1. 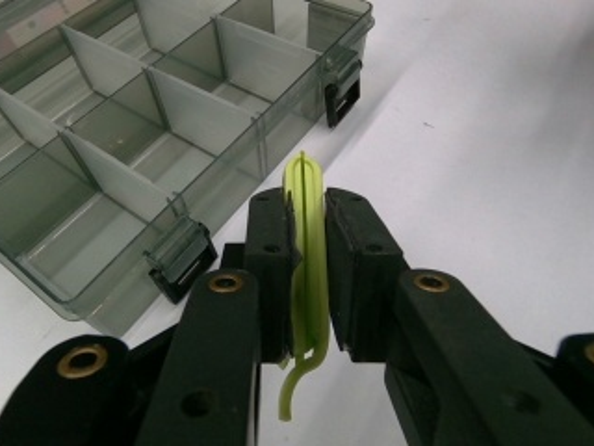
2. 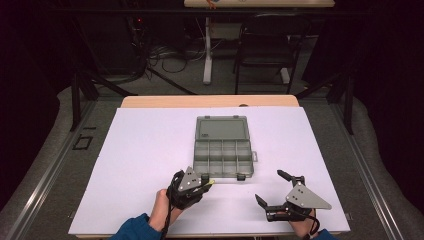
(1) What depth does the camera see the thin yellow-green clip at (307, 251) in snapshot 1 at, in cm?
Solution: 10
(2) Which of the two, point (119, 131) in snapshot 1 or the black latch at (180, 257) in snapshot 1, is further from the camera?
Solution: point (119, 131) in snapshot 1
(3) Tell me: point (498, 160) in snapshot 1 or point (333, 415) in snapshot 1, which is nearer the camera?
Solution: point (333, 415) in snapshot 1
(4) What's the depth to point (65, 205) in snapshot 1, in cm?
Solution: 18
